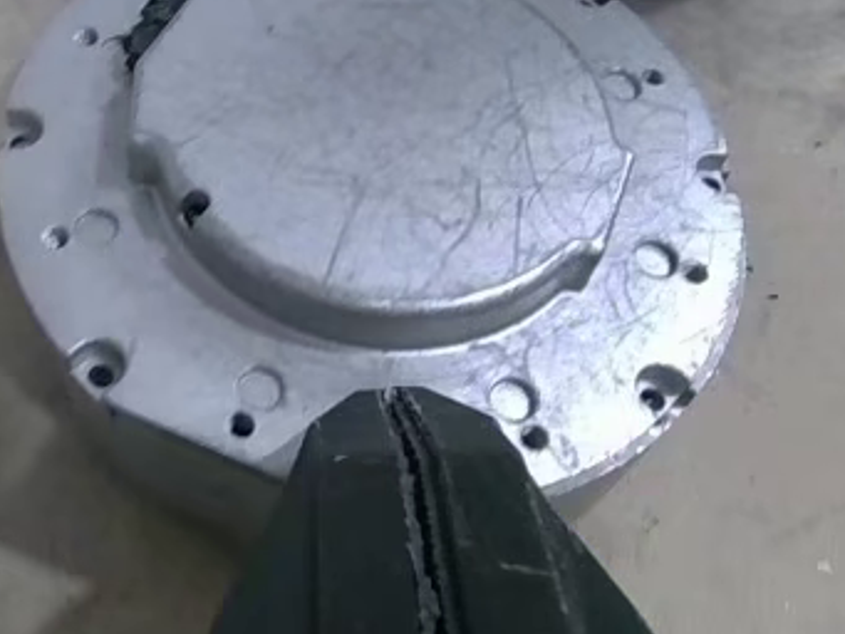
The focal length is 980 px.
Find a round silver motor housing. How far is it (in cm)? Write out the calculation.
Position in the image: (333, 152)
Edges: (6, 236), (725, 176)
Apparent span = √((725 - 6)² + (236 - 176)²) = 721 px
Physical span ≈ 8.6 cm
Distance from the camera = focal length × physical span / apparent span = 980 × 8.6 / 721 = 11.7 cm
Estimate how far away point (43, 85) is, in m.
0.123
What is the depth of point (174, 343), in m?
0.107
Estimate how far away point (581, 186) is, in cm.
11.3
